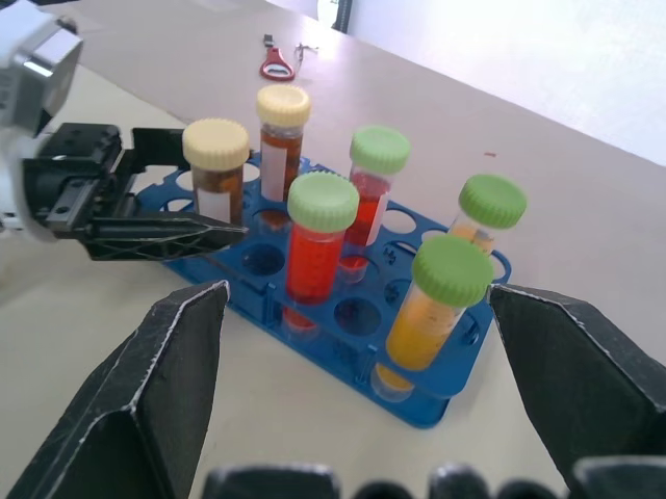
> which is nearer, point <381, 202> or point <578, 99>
point <381, 202>
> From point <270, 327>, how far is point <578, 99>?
approx. 75.0 centimetres
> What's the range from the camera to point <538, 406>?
approx. 8.1 centimetres
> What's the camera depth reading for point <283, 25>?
approx. 67.1 centimetres
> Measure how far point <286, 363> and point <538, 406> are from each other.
approx. 19.4 centimetres
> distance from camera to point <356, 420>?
approx. 23.9 centimetres
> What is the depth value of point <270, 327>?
approx. 25.9 centimetres
